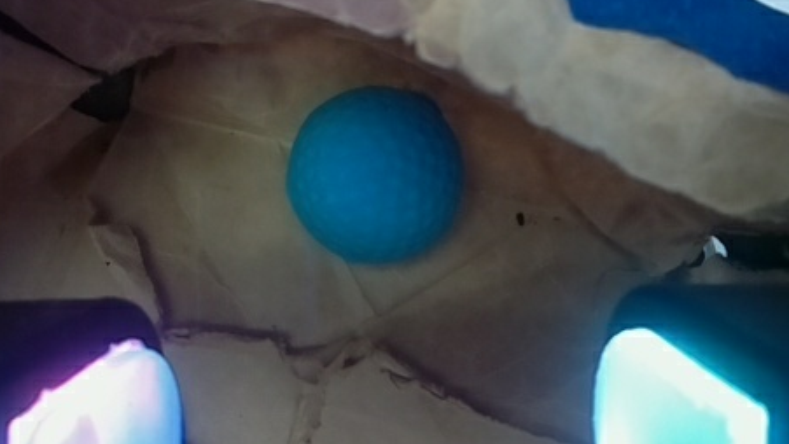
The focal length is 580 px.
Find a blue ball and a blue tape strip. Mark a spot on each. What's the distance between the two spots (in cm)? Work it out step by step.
Blue ball: pixel (375, 175), depth ≈ 12.2 cm
Blue tape strip: pixel (732, 21), depth ≈ 5.5 cm
Offset in the image plane ≈ 3.9 cm
Depth offset = 12.2 - 5.5 = 6.7 cm
Total distance = √(offset in the image plane² + depth offset²) = √(3.9² + 6.7²) = 7.8 cm
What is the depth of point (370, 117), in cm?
12.6
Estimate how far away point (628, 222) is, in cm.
14.4
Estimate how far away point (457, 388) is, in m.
0.139
